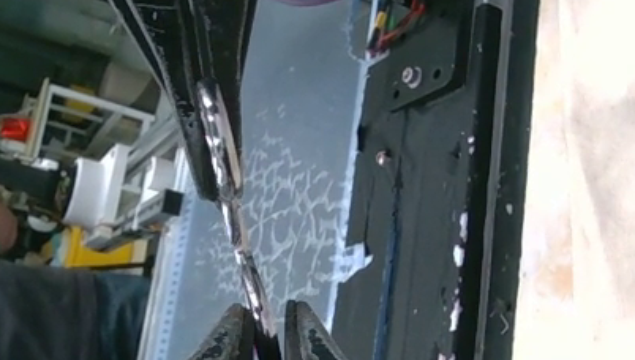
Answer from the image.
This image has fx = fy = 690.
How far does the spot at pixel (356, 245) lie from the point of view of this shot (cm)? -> Approximately 44.6 cm.
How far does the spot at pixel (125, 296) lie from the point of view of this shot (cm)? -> Approximately 101.3 cm.
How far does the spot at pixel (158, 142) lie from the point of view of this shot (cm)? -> Approximately 93.3 cm.
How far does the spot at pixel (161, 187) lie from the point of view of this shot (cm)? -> Approximately 88.9 cm.
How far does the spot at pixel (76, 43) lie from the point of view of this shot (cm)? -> Approximately 495.6 cm.
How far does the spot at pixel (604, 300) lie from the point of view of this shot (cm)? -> Approximately 27.4 cm.
